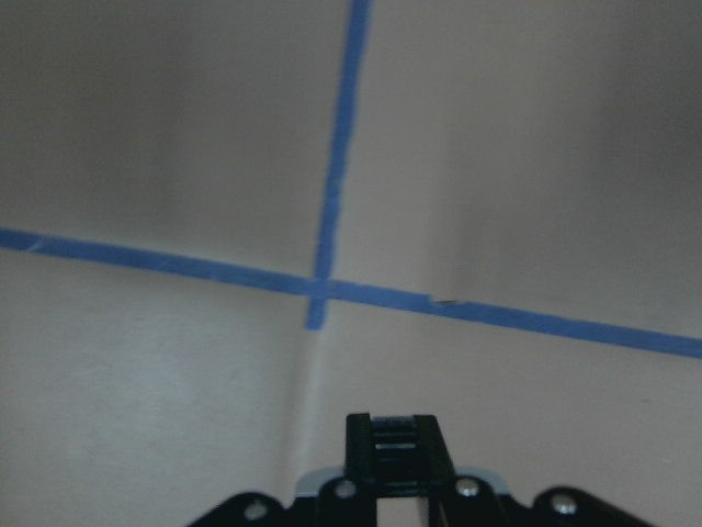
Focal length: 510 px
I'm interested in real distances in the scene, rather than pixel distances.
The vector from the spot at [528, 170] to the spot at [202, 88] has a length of 16 cm.
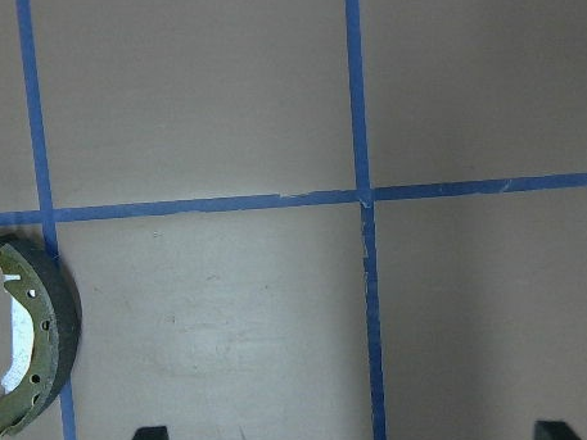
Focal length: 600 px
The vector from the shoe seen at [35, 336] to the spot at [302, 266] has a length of 21 cm.
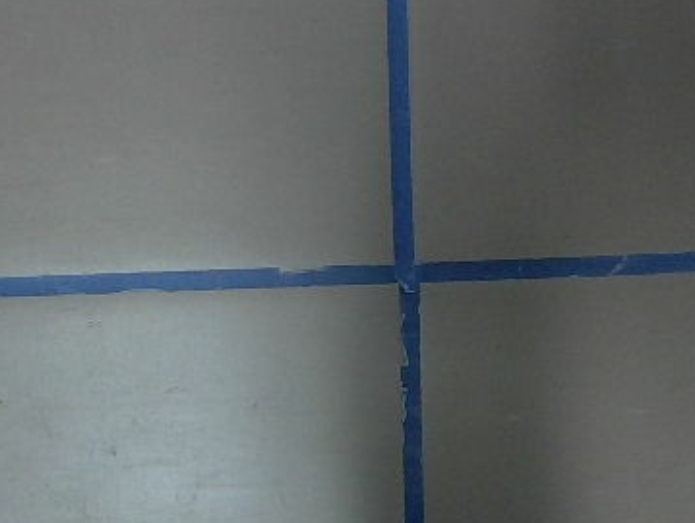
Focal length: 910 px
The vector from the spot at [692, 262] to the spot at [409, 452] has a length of 17 cm.
